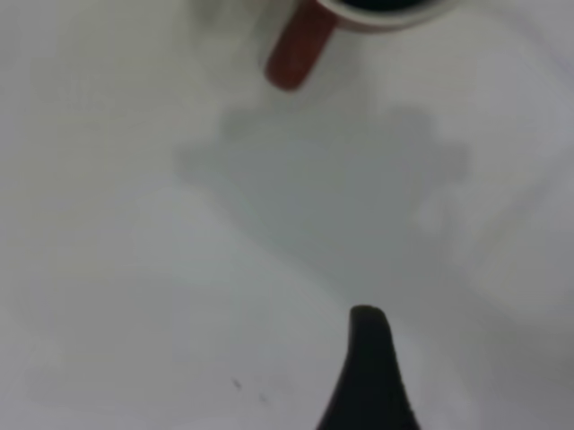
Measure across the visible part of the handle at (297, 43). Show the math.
Actual size ≈ 2.0 cm
Endpoints: (281, 34), (318, 56)
Apparent size = √((318 − 281)² + (56 − 34)²) = 43 px
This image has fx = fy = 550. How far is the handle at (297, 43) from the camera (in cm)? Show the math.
Distance from the camera = focal length × actual size ÷ apparent size = 550 × 2.0 ÷ 43 = 25.6 cm
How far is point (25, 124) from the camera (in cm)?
30.7
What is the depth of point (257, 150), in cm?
30.9
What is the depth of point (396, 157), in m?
0.31
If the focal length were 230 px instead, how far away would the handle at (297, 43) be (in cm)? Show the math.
Distance from the camera = focal length × actual size ÷ apparent size = 230 × 2.0 ÷ 43 = 10.7 cm
